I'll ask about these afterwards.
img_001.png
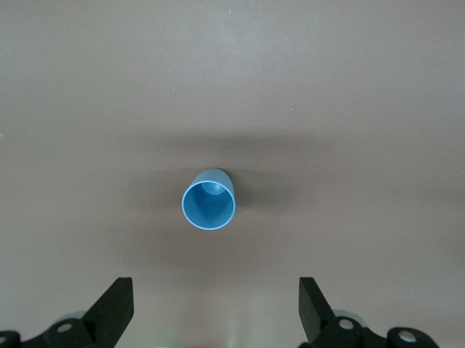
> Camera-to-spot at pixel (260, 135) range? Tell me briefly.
The depth of the spot at pixel (260, 135) is 47.4 cm.
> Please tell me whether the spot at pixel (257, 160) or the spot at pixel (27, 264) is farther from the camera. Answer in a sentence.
Of the spot at pixel (257, 160) and the spot at pixel (27, 264), the one sitting further away is the spot at pixel (27, 264).
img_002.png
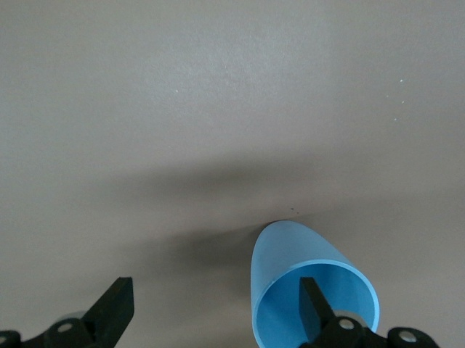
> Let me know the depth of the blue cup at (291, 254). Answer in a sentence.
The estimated depth of the blue cup at (291, 254) from the camera is 18.1 cm.
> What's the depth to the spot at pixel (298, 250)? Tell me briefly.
The depth of the spot at pixel (298, 250) is 18.4 cm.
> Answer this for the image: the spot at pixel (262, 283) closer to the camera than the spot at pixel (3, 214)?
yes
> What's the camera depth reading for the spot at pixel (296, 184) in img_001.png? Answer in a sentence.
The depth of the spot at pixel (296, 184) in img_001.png is 50.3 cm.
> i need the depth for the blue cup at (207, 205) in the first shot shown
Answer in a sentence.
The blue cup at (207, 205) in the first shot shown appears at a camera distance of 49.7 cm.
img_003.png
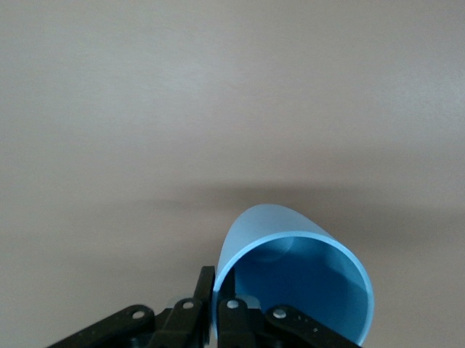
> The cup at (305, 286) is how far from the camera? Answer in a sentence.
Looking through the camera, the cup at (305, 286) is about 19.2 cm away.
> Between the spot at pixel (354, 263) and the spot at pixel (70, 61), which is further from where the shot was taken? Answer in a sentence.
As for the spot at pixel (70, 61) and the spot at pixel (354, 263), the farther away is the spot at pixel (70, 61).
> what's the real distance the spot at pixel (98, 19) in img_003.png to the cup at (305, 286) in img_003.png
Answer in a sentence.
The distance separating the spot at pixel (98, 19) in img_003.png and the cup at (305, 286) in img_003.png is roughly 32.0 cm.
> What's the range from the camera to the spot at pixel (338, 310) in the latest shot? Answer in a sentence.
The spot at pixel (338, 310) in the latest shot has a depth from the camera of 15.7 cm.
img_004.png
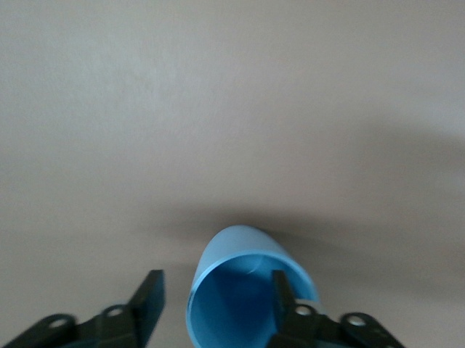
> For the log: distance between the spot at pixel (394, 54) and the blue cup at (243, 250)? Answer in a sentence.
The spot at pixel (394, 54) and the blue cup at (243, 250) sit about 22.7 cm from each other.
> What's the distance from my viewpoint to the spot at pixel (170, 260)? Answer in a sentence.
The distance between the lens and the spot at pixel (170, 260) is 26.2 cm.
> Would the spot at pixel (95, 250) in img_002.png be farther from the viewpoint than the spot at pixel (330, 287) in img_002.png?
yes
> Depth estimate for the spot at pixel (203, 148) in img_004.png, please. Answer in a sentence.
Looking through the camera, the spot at pixel (203, 148) in img_004.png is about 25.2 cm away.
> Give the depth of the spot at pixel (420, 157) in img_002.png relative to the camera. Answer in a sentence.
Measured from the camera, the spot at pixel (420, 157) in img_002.png is 25.2 cm away.
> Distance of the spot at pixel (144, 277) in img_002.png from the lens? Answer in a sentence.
Relative to the camera, the spot at pixel (144, 277) in img_002.png sits at a depth of 26.7 cm.
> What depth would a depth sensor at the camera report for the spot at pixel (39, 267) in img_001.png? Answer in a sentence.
The distance between the lens and the spot at pixel (39, 267) in img_001.png is 57.0 cm.
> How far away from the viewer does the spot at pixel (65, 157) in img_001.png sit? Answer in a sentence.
Relative to the camera, the spot at pixel (65, 157) in img_001.png sits at a depth of 48.9 cm.
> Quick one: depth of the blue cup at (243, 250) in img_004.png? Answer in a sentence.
Looking through the camera, the blue cup at (243, 250) in img_004.png is about 16.5 cm away.
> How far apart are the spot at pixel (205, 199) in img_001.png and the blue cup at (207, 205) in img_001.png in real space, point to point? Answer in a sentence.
The Euclidean distance from the spot at pixel (205, 199) in img_001.png to the blue cup at (207, 205) in img_001.png measures 1.4 cm.
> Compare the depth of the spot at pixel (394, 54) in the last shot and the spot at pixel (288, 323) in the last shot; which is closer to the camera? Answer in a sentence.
Between the spot at pixel (394, 54) in the last shot and the spot at pixel (288, 323) in the last shot, the lens is nearest to the spot at pixel (288, 323) in the last shot.
